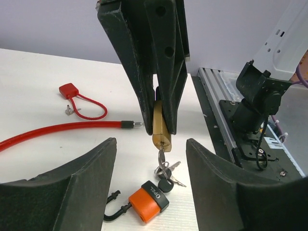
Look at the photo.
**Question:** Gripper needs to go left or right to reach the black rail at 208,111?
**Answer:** Right

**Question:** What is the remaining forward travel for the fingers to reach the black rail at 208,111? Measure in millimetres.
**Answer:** 263 mm

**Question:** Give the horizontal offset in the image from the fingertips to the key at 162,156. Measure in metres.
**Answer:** Right: 0.011 m

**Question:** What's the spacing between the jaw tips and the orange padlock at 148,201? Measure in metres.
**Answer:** 0.146 m

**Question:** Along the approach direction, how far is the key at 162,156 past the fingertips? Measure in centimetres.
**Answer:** 0.7 cm

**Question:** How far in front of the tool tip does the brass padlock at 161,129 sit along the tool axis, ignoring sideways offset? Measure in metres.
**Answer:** 0.021 m

